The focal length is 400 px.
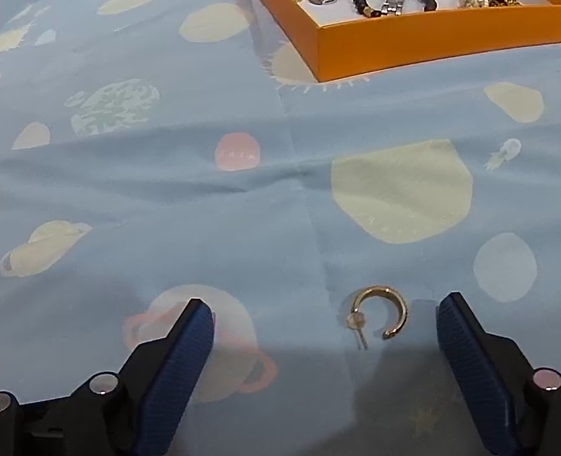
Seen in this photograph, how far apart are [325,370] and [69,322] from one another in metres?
0.09

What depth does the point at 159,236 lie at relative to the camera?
0.15m

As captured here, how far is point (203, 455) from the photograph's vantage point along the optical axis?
101mm

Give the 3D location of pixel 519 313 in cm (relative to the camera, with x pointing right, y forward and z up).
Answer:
(7.7, 11.2, -3.0)

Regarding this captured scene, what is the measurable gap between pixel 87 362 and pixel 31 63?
0.25 metres

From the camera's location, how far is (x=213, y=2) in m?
0.25

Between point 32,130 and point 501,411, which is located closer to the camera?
point 501,411

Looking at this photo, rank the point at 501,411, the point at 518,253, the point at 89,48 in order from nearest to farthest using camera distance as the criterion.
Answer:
the point at 501,411
the point at 518,253
the point at 89,48

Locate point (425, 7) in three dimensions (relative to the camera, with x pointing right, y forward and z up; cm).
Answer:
(9.6, 22.8, 14.9)

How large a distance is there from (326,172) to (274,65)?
3.19 inches

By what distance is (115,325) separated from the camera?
0.416ft

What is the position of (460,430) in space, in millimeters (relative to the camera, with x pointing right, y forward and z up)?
(50, 96, -59)

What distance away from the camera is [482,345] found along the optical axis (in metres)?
0.09

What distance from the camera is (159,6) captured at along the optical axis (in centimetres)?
26.4

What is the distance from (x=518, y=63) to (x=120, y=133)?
219 millimetres

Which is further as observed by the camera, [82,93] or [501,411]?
[82,93]

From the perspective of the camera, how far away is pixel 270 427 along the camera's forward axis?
0.10 meters

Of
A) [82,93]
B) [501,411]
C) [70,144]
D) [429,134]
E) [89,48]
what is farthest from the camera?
[89,48]

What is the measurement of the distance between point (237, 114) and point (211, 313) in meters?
0.10

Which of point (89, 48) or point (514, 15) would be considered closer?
point (514, 15)

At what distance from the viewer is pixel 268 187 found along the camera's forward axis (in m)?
0.15

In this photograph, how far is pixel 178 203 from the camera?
154 mm

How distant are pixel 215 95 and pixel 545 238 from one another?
162mm
